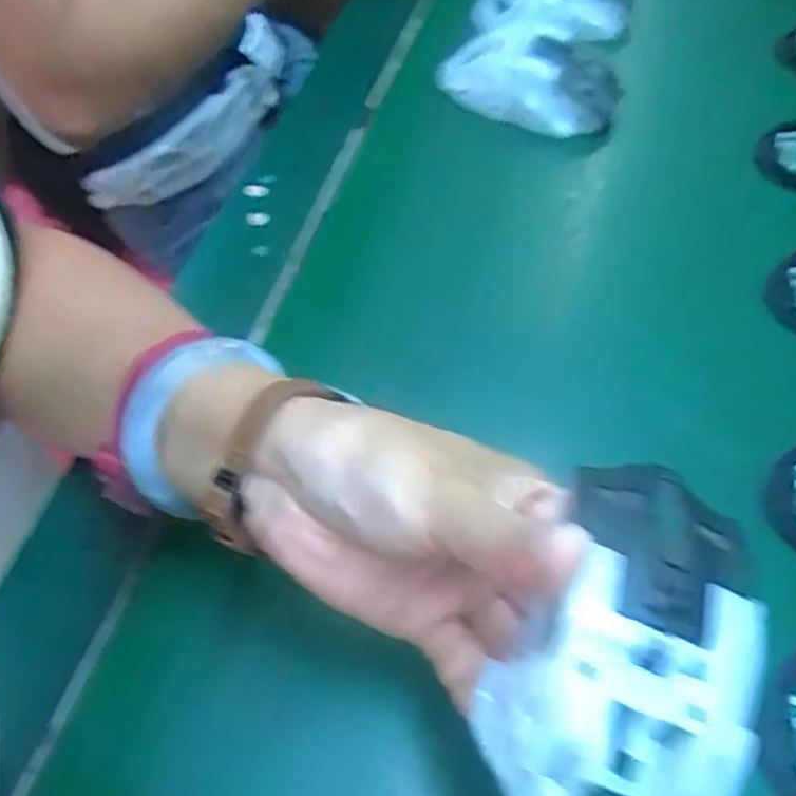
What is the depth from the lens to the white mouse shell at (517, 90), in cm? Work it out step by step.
Edge pixels: (440, 64), (613, 120)
Real size across the view ~ 11.6 cm
Size in the image = sqrt((613 - 440)**2 + (120 - 64)**2) = 182 px
Focal length ~ 760 px
Depth = focal length * real size / size in the image = 760 * 11.6 / 182 = 48.4 cm
